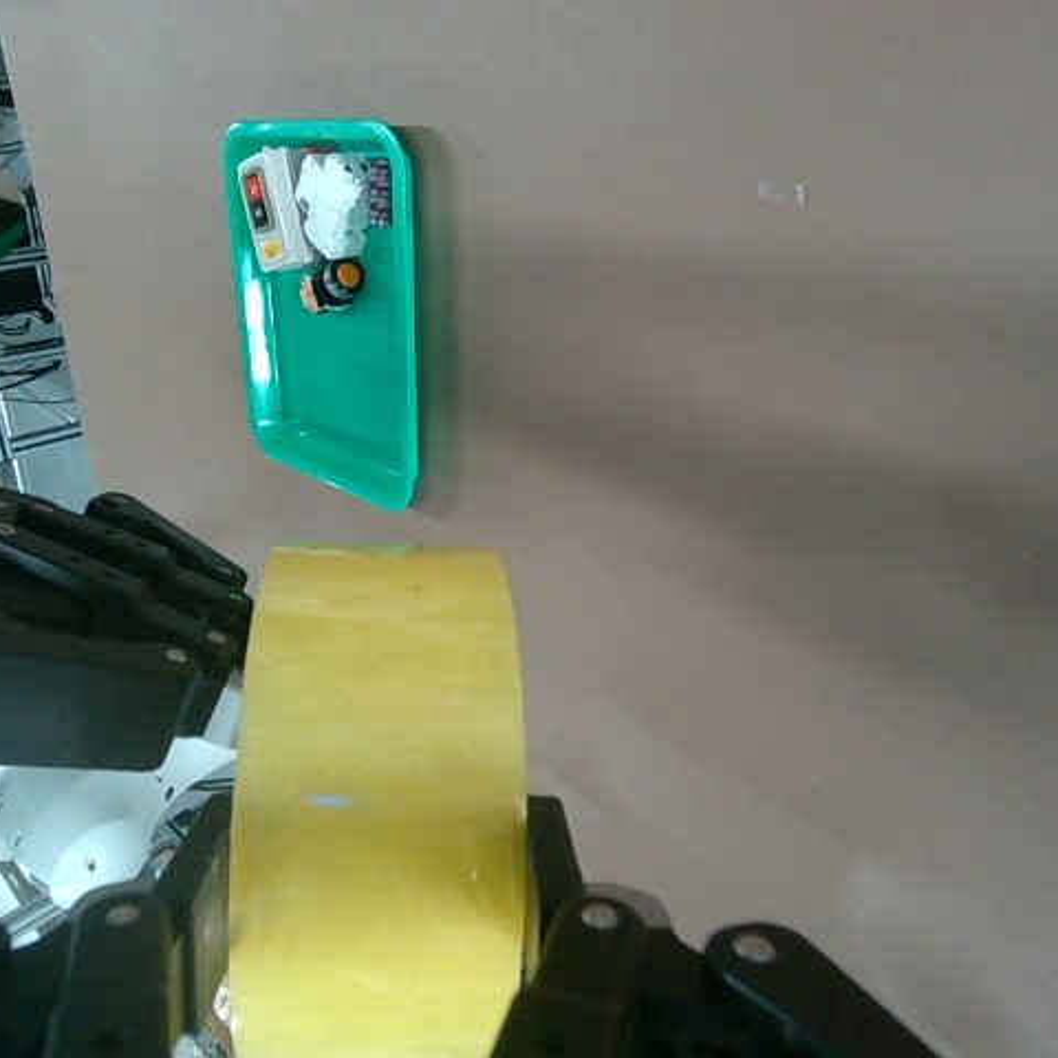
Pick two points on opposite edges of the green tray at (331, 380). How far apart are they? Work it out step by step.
Actual size: about 33.9 cm
Edges: (314, 119), (330, 484)
Apparent size = sqrt((330 - 314)^2 + (484 - 119)^2) = 365 px
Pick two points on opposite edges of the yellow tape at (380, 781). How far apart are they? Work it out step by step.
Actual size: about 4.7 cm
Edges: (234, 803), (523, 803)
Apparent size = 523 - 234 = 289 px
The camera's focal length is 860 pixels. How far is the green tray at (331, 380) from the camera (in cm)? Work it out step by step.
Distance from the camera = focal length * actual size / apparent size = 860 * 33.9 / 365 = 79.9 cm
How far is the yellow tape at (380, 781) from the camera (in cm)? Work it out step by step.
Distance from the camera = focal length * actual size / apparent size = 860 * 4.7 / 289 = 14.0 cm
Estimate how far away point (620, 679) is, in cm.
70.8
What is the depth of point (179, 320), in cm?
106.1
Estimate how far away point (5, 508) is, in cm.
24.4
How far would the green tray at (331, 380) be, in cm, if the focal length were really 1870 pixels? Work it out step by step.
Distance from the camera = focal length * actual size / apparent size = 1870 * 33.9 / 365 = 173.7 cm
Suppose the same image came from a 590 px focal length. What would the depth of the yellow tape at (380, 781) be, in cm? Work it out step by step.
Distance from the camera = focal length * actual size / apparent size = 590 * 4.7 / 289 = 9.6 cm
